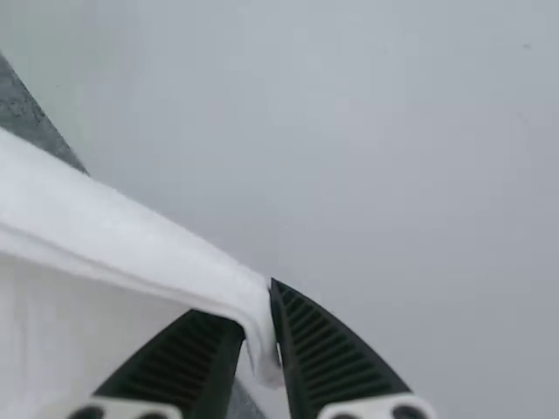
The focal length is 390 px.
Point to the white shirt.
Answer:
(105,236)

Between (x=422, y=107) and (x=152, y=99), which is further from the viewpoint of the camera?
(x=152, y=99)

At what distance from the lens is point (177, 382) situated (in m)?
0.084

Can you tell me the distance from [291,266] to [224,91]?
0.444 ft

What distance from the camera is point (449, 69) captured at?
219 mm

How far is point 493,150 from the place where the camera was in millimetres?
233

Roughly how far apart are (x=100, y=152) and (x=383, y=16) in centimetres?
21.8

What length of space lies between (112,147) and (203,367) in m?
0.248

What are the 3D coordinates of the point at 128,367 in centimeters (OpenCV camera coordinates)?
(-3.4, 3.4, 8.4)

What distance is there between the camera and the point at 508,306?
0.866ft

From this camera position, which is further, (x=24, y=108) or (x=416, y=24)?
(x=24, y=108)

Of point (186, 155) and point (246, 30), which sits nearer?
point (246, 30)

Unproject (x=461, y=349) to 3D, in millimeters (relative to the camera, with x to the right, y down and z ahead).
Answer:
(127, 102, 288)

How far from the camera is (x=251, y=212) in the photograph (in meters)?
0.290

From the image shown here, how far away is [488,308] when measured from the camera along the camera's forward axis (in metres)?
0.268

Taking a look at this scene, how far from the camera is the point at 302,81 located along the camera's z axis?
0.238 m

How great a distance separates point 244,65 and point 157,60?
61 mm

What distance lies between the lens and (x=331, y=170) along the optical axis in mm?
258
